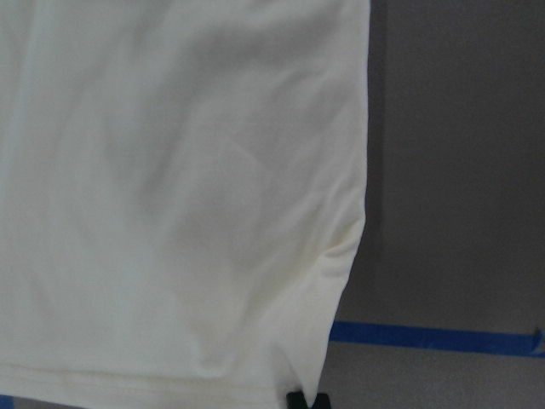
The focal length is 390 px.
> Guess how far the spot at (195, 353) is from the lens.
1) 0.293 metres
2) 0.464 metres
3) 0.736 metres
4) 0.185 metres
4
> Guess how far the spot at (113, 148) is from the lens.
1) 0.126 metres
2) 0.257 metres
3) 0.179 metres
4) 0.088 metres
3
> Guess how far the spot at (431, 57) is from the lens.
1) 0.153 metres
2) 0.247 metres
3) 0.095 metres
1
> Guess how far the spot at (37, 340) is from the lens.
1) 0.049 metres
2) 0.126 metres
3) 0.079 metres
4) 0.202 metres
4
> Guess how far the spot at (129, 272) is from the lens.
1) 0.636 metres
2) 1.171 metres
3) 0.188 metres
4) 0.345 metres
3
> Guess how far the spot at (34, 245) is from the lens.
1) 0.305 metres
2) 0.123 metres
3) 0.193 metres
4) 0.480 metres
3
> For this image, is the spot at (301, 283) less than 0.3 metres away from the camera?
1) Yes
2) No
1
